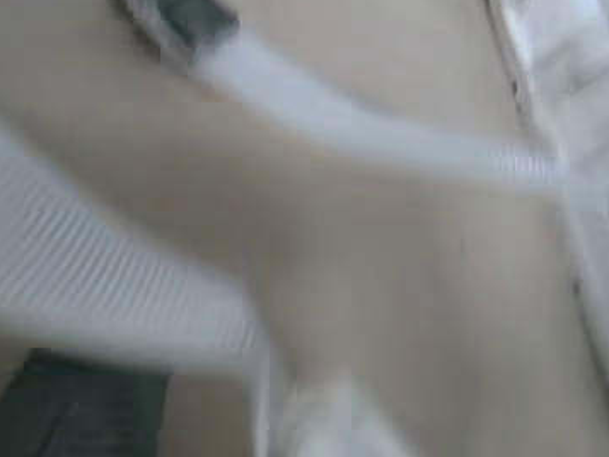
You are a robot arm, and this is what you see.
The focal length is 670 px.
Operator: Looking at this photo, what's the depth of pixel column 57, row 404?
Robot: 68 mm
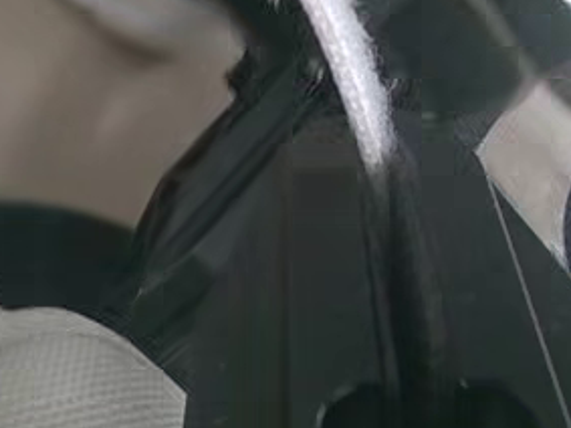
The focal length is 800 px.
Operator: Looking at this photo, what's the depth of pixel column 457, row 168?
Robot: 76 mm
